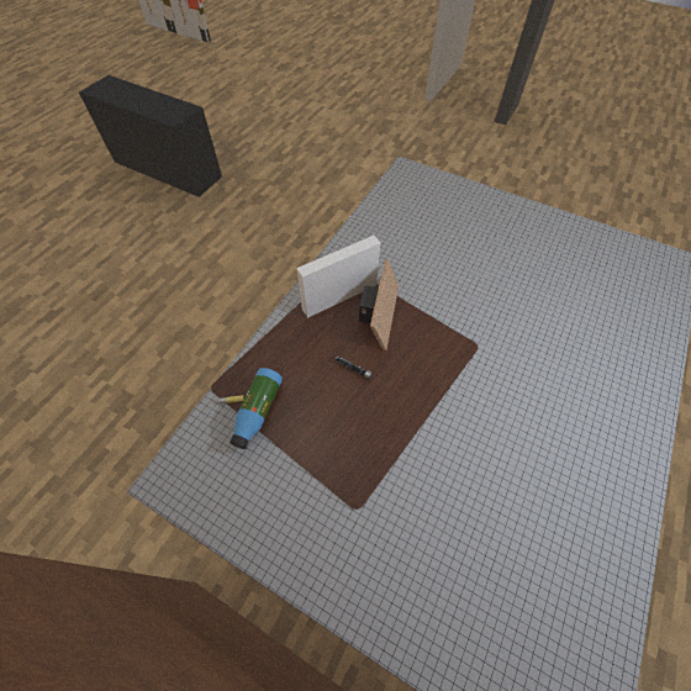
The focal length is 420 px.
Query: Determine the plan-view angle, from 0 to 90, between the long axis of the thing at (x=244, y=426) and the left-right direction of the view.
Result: 72°.
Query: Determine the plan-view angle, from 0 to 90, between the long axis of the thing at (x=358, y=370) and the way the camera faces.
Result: 59°.
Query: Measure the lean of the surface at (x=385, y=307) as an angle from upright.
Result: 22°.
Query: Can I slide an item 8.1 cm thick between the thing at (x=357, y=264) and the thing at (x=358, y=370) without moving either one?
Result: Yes.
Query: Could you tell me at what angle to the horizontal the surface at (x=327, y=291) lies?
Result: 90°.
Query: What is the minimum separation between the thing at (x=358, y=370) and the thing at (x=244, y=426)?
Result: 10.8 cm.
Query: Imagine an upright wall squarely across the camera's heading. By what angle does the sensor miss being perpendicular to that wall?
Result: 32°.
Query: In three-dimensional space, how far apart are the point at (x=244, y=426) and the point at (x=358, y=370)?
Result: 23.2 cm.
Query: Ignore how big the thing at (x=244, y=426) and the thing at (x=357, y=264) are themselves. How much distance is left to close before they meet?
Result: 15.9 cm.
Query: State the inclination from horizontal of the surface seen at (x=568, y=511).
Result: 0°.
